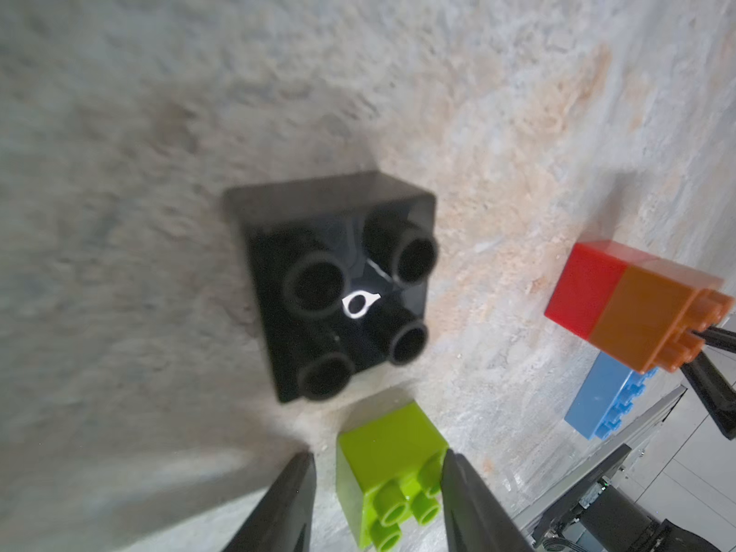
**Question:** For the lime green brick at column 392, row 473 and the red brick at column 585, row 287, which is farther from the camera?
a. the lime green brick
b. the red brick
**Answer:** b

**Question:** Measure the red brick at column 585, row 287 to the point at column 702, row 307, straight line.
a. 8 millimetres
b. 31 millimetres
c. 15 millimetres
d. 4 millimetres
**Answer:** b

**Question:** How far off is the point at column 676, row 237 from whoever took this picture?
a. 159 millimetres
b. 417 millimetres
c. 257 millimetres
**Answer:** a

**Question:** I need to know which of the point at column 694, row 22 and the point at column 223, row 295 is farther from the camera.
a. the point at column 694, row 22
b. the point at column 223, row 295
**Answer:** a

**Question:** The point at column 697, row 77 farther than the point at column 466, row 474 by?
a. 13 millimetres
b. 26 millimetres
**Answer:** b

**Question:** What depth would a depth sensor at the camera report for the point at column 702, row 307?
a. 336 millimetres
b. 49 millimetres
c. 177 millimetres
d. 93 millimetres
**Answer:** d

**Question:** Camera-to-point at column 596, row 134 range?
a. 89 millimetres
b. 43 millimetres
**Answer:** a

